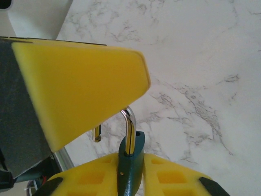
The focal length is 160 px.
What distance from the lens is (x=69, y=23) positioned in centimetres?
43.8

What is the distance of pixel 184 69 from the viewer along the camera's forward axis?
206mm

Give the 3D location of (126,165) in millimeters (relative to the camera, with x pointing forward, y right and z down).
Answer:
(77, -2, 32)

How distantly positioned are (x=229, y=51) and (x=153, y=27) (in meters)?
0.119

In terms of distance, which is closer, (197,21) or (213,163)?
(213,163)

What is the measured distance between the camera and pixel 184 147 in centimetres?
19.0

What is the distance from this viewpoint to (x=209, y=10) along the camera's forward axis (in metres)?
0.199

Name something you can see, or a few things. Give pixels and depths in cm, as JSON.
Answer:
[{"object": "dark padlock", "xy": [131, 156], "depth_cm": 7.8}]

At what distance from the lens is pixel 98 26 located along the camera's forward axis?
34.5 cm

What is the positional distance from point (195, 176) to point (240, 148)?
0.124 meters

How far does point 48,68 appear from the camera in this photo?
0.151 ft

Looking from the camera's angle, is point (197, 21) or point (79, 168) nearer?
point (79, 168)

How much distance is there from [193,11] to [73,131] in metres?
0.229

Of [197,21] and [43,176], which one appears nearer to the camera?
[197,21]

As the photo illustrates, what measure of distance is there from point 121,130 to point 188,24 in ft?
0.592

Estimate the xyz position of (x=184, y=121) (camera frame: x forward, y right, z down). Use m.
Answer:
(0.195, 0.066, 0.026)

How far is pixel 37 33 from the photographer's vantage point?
502 mm

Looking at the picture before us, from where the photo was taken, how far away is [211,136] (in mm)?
174
